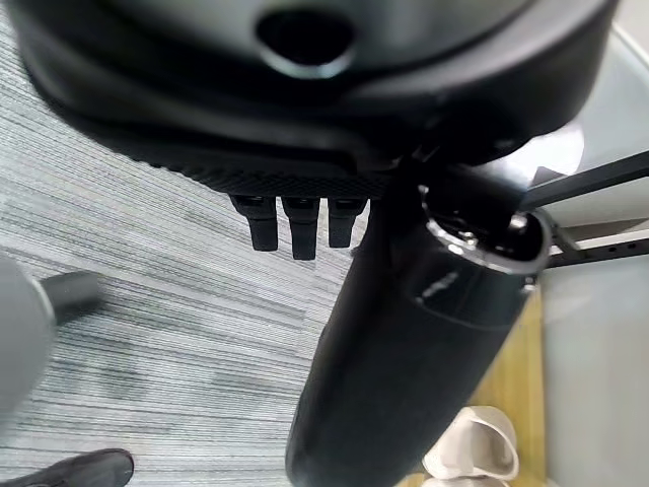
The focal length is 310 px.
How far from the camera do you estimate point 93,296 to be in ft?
1.504

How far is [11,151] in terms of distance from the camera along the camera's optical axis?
1.419 feet

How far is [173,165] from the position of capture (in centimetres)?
6.2

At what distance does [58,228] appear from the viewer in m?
0.459

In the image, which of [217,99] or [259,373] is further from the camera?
[259,373]

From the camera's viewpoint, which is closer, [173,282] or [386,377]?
[386,377]

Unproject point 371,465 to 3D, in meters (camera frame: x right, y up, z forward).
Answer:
(0.007, -0.046, 0.068)

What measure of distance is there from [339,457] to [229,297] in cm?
56.7

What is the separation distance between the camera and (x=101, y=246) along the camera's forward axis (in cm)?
48.9

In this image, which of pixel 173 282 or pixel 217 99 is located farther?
pixel 173 282

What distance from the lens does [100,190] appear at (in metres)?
0.491

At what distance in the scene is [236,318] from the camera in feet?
1.960

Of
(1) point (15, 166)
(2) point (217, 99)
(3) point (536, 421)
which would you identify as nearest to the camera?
(2) point (217, 99)

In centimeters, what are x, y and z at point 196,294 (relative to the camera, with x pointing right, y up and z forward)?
(-26.0, -7.2, 56.1)

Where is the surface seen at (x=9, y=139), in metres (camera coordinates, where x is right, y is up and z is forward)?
(-0.471, 0.165, 0.433)

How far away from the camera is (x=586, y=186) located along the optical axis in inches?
17.19

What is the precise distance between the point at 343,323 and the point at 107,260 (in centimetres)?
56.7

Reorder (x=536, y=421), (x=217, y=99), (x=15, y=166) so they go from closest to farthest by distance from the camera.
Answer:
(x=217, y=99), (x=15, y=166), (x=536, y=421)

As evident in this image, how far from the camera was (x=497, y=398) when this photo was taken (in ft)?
2.064

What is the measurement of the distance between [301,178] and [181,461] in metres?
0.624

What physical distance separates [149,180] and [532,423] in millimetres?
816

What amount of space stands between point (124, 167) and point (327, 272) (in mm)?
436

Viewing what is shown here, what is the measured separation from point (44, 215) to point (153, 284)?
0.176 m
